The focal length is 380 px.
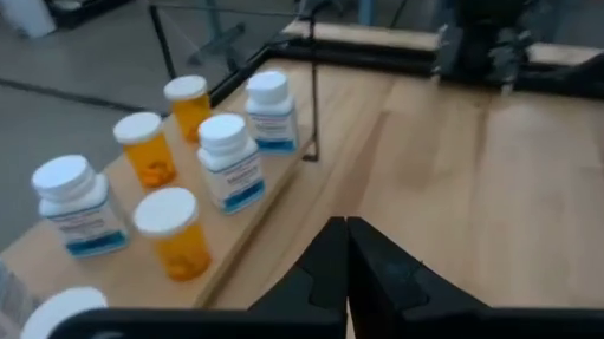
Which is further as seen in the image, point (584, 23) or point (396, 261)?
point (584, 23)

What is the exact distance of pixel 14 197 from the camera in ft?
5.815

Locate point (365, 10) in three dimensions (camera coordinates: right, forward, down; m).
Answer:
(0.412, 2.452, -1.027)

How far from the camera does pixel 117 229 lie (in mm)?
330

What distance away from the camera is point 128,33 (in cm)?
335.3

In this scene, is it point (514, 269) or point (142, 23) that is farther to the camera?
point (142, 23)

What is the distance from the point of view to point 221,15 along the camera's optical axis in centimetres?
352.1

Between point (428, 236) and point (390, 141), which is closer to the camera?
point (428, 236)

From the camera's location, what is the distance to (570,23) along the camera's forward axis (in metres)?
2.719

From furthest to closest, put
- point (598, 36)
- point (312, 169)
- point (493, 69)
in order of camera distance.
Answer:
point (598, 36) > point (493, 69) > point (312, 169)

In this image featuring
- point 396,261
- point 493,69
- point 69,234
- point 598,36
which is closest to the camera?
point 396,261

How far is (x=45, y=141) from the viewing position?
2129 mm

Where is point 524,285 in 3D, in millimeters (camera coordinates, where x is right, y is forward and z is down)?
(199, 333, 104)

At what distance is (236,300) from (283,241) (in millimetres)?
76

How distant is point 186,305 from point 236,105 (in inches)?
14.54

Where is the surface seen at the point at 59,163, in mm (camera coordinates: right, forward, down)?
(-190, 305, -5)

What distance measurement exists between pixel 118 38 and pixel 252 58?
309.3 centimetres

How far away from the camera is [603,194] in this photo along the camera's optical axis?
406 millimetres

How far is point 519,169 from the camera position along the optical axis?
447mm

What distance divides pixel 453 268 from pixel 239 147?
22.6 cm

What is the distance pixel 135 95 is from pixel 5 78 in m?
1.147

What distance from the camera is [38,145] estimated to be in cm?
209.2

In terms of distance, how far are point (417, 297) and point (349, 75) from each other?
0.630 m
